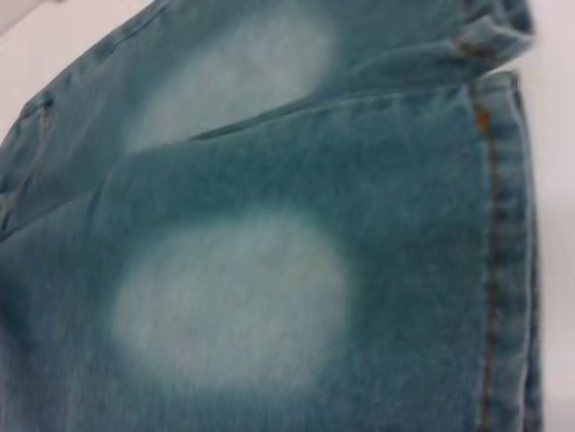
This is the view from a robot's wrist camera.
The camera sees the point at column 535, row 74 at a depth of 0.222 metres.
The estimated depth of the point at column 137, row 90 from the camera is 0.396 metres.
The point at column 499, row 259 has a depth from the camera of 0.211 metres.
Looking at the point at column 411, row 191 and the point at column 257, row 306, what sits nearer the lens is the point at column 411, row 191.
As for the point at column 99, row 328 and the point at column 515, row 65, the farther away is the point at column 99, row 328.
